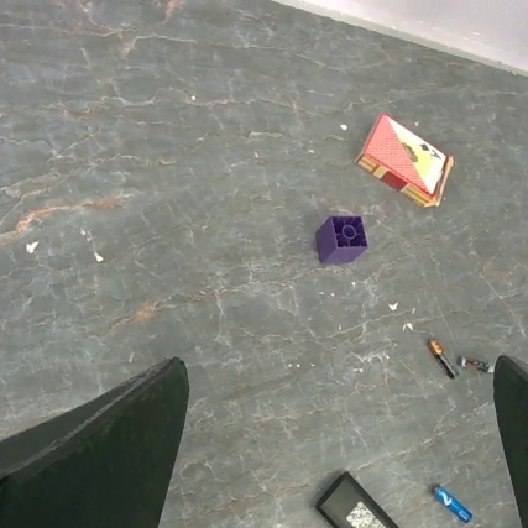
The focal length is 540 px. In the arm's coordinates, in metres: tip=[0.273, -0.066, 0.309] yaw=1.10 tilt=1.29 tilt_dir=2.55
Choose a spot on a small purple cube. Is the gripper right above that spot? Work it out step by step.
Small purple cube: at (341, 241)
Where the gripper would land: (183, 457)
Error right in the image ≈ 0.114 m
Error up in the image ≈ 0.188 m
Image right, in the arm's axes = (cos(yaw), sin(yaw)) = (cos(1.10), sin(1.10)) = (0.454, 0.891)
Image up, in the arm's axes = (-sin(yaw), cos(yaw)) = (-0.891, 0.454)
Move = error right * image right + error up * image up = 0.114 * (0.454, 0.891) + 0.188 * (-0.891, 0.454) = (-0.116, 0.187) m
New position = tip + move = (0.273, -0.066) + (-0.116, 0.187) = (0.157, 0.121) m
Distance to move = sqrt((-0.116)^2 + 0.187^2) = 0.220 m
Lined up (within 0.02 m)? 0.220 >= 0.02, so no
